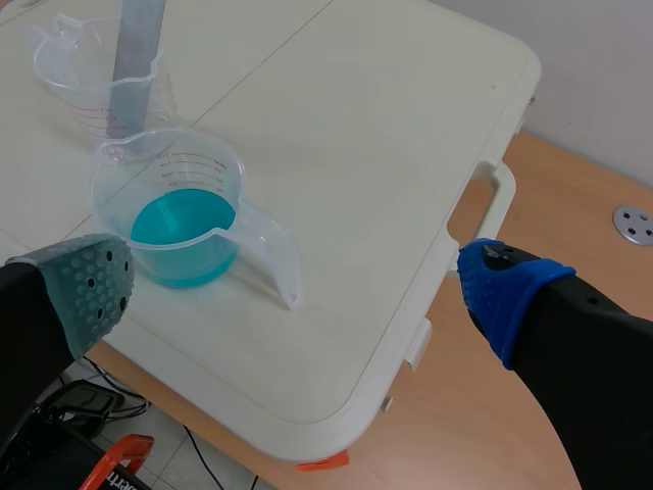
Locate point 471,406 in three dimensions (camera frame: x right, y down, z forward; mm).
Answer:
(168, 197, 476)

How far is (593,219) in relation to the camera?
715 mm

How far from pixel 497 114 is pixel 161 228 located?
14.71 inches

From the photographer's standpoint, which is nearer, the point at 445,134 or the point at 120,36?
the point at 120,36

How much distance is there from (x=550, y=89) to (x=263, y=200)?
0.58 meters

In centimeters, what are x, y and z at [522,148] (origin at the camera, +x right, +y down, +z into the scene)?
(37.2, -18.4, 77.2)

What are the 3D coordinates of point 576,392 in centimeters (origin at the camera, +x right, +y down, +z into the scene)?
(4.6, 2.8, 7.4)

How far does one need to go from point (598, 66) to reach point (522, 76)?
23.2 centimetres

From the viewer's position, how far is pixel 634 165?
0.72m

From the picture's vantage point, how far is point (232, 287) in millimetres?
315

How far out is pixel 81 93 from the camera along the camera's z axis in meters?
0.28

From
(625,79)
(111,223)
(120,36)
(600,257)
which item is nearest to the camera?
(111,223)

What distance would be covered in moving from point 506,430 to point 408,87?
1.368 ft

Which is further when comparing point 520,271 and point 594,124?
point 594,124

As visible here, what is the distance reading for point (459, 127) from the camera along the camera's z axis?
43.2cm

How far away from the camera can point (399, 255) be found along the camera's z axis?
0.35 m

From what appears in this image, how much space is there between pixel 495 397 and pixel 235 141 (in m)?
0.42

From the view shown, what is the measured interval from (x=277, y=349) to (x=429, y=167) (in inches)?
9.10

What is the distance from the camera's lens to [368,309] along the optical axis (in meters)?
0.32

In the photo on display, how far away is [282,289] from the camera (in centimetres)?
30.0

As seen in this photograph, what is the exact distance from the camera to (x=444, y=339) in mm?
505

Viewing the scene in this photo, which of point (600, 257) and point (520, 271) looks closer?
point (520, 271)

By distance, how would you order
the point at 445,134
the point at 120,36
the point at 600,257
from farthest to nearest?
the point at 600,257 > the point at 445,134 > the point at 120,36
